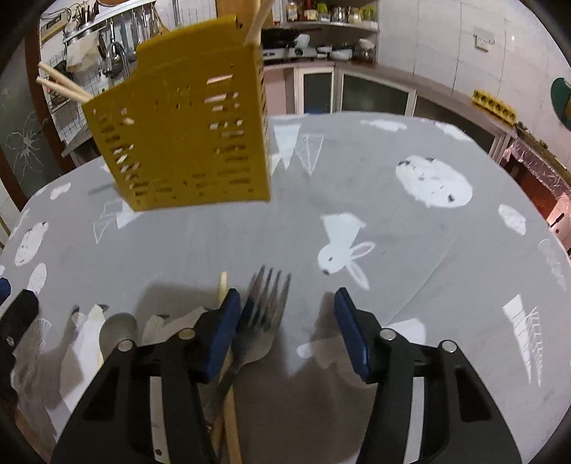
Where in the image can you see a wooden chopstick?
(224, 286)

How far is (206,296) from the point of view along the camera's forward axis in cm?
13.2

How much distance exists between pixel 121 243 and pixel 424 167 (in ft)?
1.096

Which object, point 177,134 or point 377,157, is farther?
point 377,157

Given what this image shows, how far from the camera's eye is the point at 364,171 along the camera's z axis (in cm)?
20.7

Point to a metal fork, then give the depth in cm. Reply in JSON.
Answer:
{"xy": [266, 311], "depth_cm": 12.5}

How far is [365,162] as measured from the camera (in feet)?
0.714

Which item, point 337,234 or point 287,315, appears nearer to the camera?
point 287,315

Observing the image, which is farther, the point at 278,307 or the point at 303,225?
the point at 303,225

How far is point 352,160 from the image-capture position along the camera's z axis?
0.721 feet

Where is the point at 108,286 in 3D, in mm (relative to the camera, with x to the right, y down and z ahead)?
(-148, 43, 135)

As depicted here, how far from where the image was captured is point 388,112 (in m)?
1.005

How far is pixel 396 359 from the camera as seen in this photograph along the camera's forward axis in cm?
6.0

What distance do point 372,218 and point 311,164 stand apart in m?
0.089

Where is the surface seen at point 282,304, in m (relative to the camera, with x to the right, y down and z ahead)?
(-0.002, 0.042, 0.128)

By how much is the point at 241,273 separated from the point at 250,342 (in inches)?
1.83

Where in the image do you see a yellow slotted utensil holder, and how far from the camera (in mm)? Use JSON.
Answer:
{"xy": [186, 139], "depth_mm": 141}

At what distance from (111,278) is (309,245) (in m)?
0.167

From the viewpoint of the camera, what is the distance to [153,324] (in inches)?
4.63

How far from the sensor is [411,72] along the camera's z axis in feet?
3.582

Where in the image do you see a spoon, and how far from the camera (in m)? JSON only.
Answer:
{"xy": [116, 328], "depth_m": 0.112}
